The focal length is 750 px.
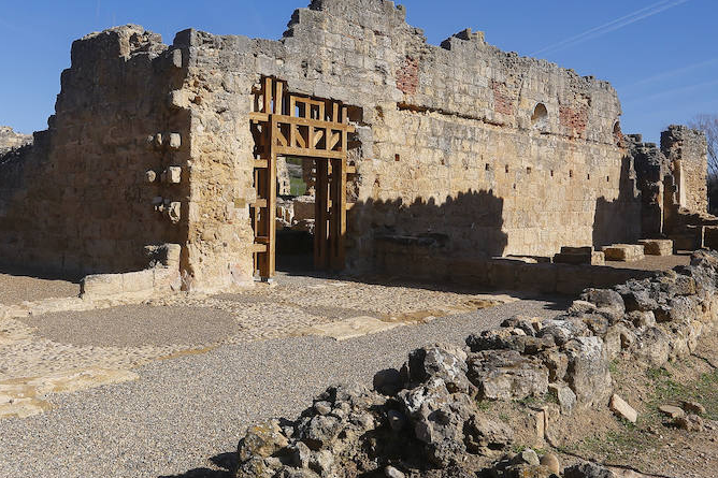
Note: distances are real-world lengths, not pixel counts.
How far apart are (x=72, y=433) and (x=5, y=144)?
25.6m

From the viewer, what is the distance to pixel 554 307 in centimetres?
1217

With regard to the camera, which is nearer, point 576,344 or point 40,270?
point 576,344

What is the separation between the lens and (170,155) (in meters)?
12.8

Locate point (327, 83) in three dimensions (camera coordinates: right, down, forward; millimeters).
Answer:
(-685, -3154, 15188)

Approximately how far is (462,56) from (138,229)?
9.63 m

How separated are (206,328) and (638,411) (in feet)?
17.9

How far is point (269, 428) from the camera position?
4674 mm

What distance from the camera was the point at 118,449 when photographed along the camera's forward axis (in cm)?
520

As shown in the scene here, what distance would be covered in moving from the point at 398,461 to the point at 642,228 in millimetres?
26388

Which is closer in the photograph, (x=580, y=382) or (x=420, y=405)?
(x=420, y=405)

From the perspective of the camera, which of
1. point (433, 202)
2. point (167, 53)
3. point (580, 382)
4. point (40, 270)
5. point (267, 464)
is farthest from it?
point (433, 202)

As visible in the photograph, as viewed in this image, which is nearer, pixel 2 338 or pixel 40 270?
pixel 2 338

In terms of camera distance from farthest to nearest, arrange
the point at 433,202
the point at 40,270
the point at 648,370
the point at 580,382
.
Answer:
1. the point at 433,202
2. the point at 40,270
3. the point at 648,370
4. the point at 580,382

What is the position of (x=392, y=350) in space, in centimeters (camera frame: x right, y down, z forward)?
(34, 125, 868)

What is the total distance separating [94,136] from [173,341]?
6.95 m

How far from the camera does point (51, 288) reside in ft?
40.8

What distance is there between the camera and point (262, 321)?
10.3m

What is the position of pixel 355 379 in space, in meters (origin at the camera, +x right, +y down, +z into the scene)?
(-0.07, 1.34, 7.33)

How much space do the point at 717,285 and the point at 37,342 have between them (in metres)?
8.10

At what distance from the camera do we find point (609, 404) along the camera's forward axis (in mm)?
6032

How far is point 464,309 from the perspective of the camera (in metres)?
11.9

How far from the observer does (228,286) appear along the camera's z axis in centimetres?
1328
